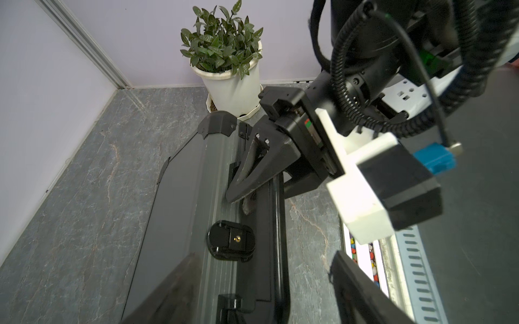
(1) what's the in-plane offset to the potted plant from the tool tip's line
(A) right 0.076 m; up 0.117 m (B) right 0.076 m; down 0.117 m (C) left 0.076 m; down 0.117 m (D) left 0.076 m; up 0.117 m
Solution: D
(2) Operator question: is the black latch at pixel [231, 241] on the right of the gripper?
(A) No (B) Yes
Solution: A
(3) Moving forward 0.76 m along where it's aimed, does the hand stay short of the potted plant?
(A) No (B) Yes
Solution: A
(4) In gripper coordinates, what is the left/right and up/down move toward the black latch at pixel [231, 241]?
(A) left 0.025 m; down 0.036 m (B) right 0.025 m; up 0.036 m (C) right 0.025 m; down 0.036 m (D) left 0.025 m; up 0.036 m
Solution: A
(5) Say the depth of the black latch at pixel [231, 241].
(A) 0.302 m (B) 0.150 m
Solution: B
